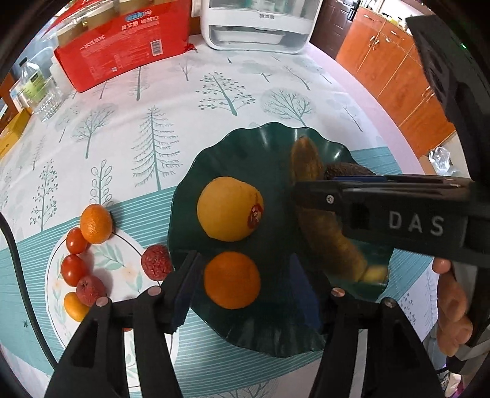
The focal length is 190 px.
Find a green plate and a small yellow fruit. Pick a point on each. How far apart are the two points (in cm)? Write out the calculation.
Green plate: pixel (274, 326), depth ~ 14.1 cm
Small yellow fruit: pixel (230, 206), depth ~ 13.8 cm
Gap in the image plane ~ 11.3 cm
Depth gap = 14.1 - 13.8 = 0.3 cm
Straight-line distance = sqrt(gap in the image plane**2 + depth gap**2) = sqrt(11.3**2 + 0.3**2) = 11.3 cm
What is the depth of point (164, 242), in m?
0.173
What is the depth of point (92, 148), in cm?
20.0
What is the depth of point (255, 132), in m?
0.199
